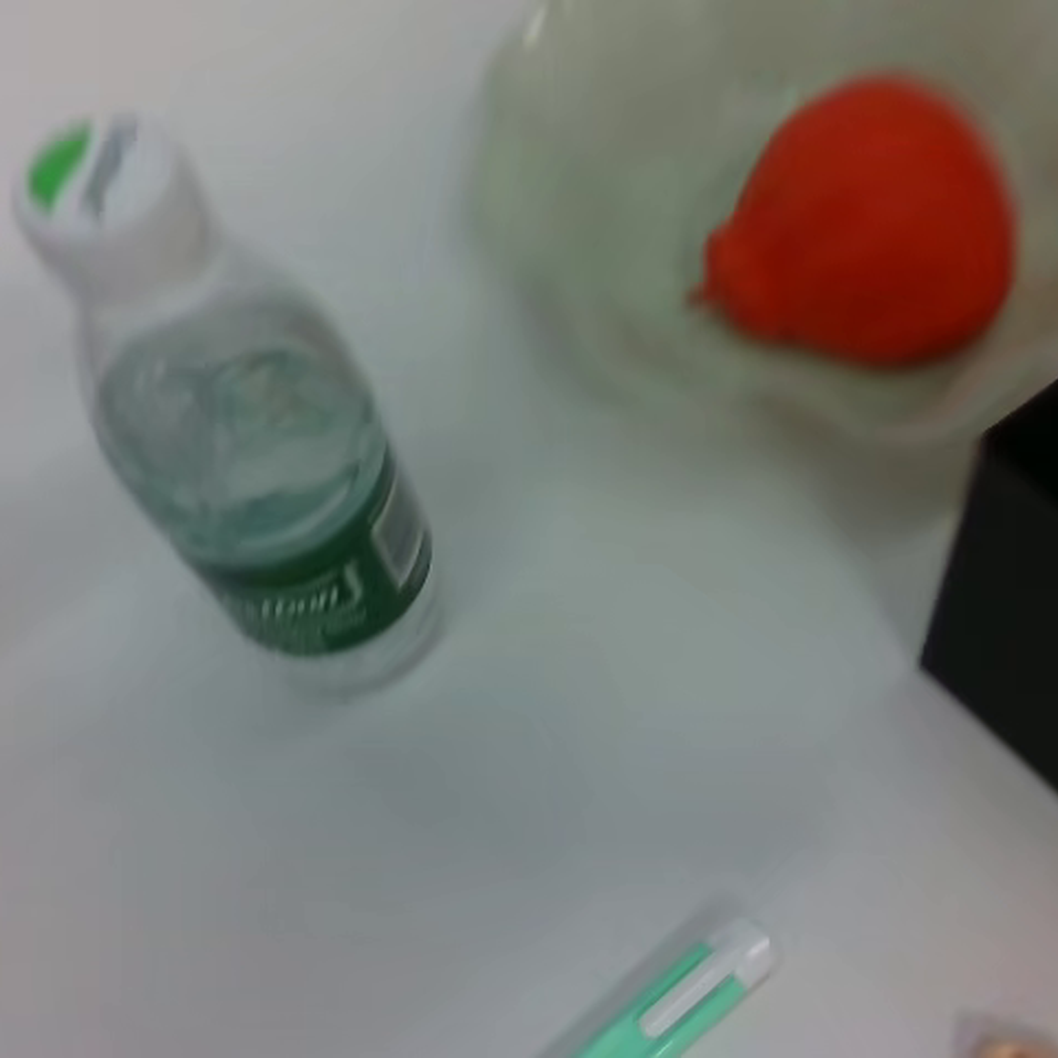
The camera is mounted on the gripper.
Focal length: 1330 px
Q1. Of the bottle and the white cap at pixel (113, 210), which object has the smaller physical size?
A1. white cap

Q2. To put the white cap at pixel (113, 210) at the bottle, which way in the frame must it move? Answer with up or down.
A2. down

Q3. Centring the bottle horizontally in the frame: does it need to travel right or left?
A3. right

Q4. With the wrist camera held in place, toward which side should the white cap at pixel (113, 210) be moved to centre it horizontally in the image?
A4. right

